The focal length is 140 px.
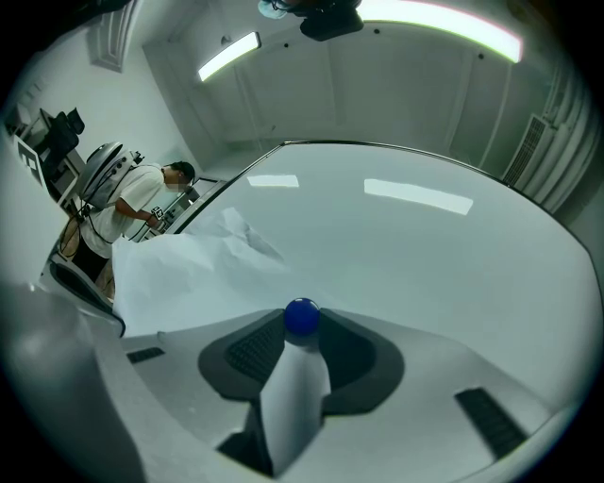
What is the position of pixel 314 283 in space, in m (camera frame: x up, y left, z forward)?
(-0.042, -0.012, 0.127)

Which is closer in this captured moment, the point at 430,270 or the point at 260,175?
the point at 430,270

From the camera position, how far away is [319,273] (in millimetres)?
133

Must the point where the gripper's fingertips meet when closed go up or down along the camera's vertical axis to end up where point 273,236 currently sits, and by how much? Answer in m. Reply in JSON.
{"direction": "up", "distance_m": 0.055}

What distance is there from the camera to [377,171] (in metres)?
0.212

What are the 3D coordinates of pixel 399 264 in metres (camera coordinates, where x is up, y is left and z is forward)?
(-0.025, -0.094, 0.119)

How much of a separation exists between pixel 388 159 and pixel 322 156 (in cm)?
13.5

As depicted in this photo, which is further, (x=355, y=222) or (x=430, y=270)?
(x=355, y=222)

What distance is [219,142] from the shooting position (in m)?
2.520

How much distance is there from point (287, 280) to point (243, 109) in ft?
9.836

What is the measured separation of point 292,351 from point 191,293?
0.139 meters

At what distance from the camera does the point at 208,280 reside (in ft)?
0.495

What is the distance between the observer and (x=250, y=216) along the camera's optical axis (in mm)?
204

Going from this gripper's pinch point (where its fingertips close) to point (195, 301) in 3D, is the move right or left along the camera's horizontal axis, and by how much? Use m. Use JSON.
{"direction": "left", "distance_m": 0.117}

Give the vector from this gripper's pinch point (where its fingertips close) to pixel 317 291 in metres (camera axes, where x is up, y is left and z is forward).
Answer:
(0.005, -0.021, 0.016)

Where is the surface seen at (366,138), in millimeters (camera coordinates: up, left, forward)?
(1212, -789, 1435)

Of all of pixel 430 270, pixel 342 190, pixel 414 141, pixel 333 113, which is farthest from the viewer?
pixel 333 113

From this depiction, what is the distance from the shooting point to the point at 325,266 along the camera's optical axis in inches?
5.35

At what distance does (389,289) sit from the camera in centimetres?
10.9

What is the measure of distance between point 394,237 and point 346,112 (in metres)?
1.904

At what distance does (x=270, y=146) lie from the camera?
235.5cm

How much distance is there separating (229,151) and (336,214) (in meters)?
3.628

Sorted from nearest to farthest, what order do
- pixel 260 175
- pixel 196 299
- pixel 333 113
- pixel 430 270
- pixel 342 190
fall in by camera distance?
pixel 430 270, pixel 196 299, pixel 342 190, pixel 260 175, pixel 333 113

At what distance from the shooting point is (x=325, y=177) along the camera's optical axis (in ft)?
0.742

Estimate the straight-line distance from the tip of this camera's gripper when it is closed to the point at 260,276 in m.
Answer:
0.051

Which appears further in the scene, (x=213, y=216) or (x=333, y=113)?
(x=333, y=113)

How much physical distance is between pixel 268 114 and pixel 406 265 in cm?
266.7
